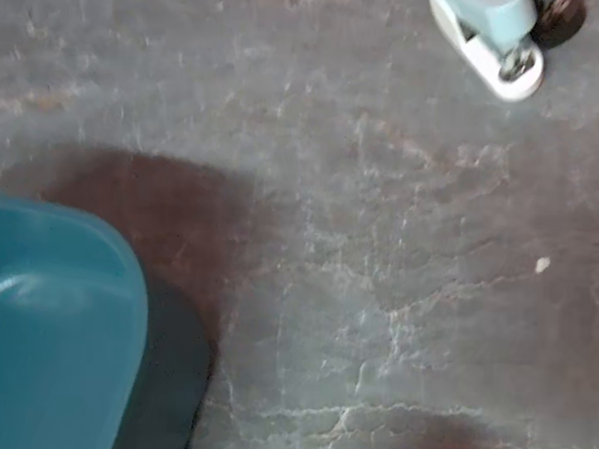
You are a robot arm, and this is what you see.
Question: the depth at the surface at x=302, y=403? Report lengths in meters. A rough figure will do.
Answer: I'd say 0.25 m.

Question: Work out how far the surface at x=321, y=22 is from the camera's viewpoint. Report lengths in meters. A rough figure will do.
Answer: Maybe 0.32 m.

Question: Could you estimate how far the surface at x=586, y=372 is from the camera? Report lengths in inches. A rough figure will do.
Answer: Approximately 8 in.

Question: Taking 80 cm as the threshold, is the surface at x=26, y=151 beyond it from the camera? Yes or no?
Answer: No

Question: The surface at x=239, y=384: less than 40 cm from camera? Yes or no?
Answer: Yes

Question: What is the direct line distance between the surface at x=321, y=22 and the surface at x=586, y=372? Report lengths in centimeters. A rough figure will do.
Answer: Around 22 cm, point to point.

